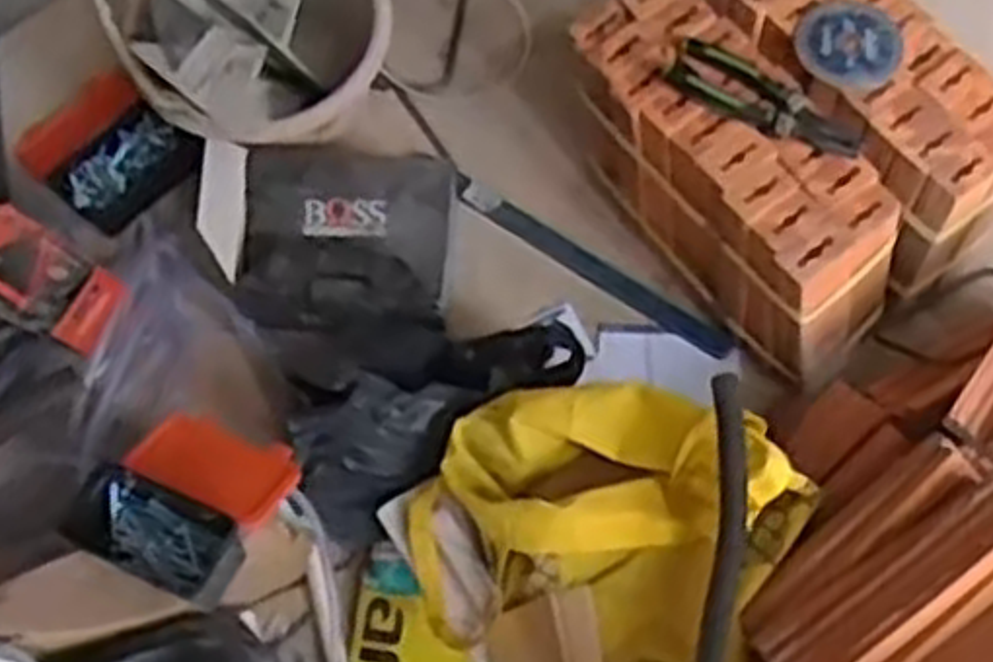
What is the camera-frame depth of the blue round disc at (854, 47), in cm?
126.2
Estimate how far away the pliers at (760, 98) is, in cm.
123.2
